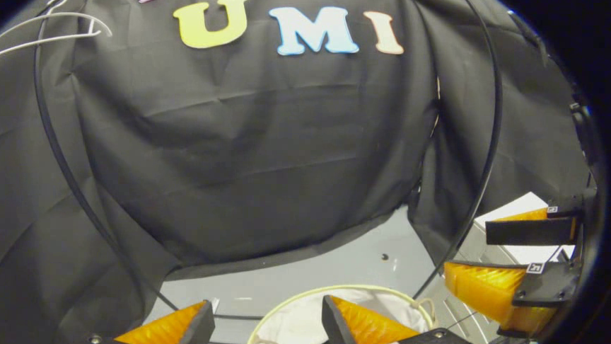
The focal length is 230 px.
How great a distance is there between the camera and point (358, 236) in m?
1.289

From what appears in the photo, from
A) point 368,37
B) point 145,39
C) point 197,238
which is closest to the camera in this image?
point 145,39

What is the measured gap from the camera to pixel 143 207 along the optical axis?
2.613 ft

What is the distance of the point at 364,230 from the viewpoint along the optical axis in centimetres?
131.3

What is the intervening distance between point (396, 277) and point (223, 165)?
3.669 feet

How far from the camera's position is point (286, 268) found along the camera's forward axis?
1.126 metres

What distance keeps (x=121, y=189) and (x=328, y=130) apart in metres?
0.921

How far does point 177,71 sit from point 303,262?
3.933 ft

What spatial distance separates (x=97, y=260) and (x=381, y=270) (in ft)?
4.583

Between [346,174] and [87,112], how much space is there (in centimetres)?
117.0

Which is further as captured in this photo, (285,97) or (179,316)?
(285,97)

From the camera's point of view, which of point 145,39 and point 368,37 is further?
point 368,37

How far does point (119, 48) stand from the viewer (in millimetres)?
542

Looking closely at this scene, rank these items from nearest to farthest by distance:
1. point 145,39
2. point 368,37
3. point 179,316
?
point 179,316 < point 145,39 < point 368,37

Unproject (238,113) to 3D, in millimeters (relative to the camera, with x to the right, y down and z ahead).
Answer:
(-235, -246, 775)

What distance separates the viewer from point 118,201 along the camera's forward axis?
730 millimetres

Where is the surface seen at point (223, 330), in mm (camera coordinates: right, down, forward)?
(-358, 875, 787)

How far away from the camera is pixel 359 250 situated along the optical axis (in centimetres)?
122.4

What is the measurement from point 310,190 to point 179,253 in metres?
0.789

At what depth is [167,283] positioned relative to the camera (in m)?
0.966

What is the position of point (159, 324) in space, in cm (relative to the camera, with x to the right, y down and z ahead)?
(-8.3, 10.4, 8.4)

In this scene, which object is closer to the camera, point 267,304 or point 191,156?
point 191,156

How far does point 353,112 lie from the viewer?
2.995 ft
